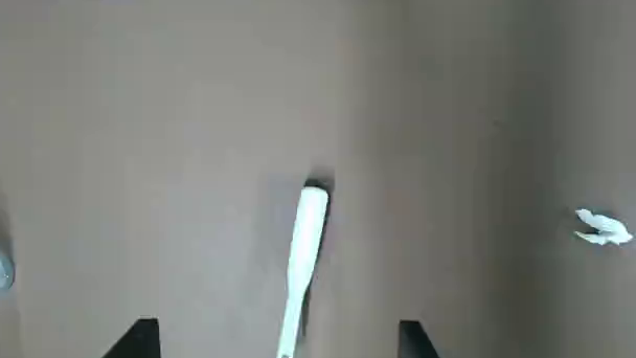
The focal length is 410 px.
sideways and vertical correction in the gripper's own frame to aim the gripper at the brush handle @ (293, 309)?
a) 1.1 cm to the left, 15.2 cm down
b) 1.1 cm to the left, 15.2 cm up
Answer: a
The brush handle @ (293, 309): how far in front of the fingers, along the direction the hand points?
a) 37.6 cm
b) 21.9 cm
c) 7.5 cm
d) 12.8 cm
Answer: a
